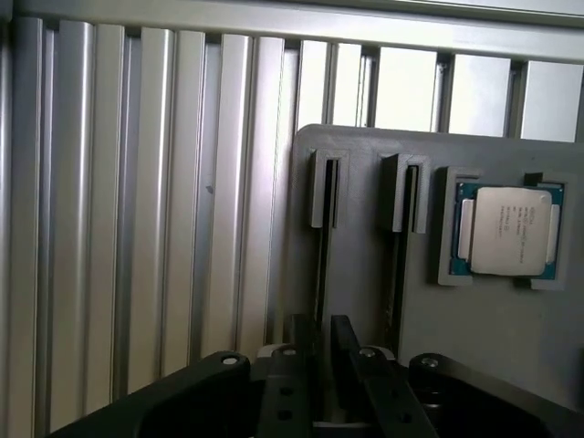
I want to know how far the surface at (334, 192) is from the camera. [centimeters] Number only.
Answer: 15.5
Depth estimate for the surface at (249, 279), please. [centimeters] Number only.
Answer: 18.9
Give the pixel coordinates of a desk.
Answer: (137, 200)
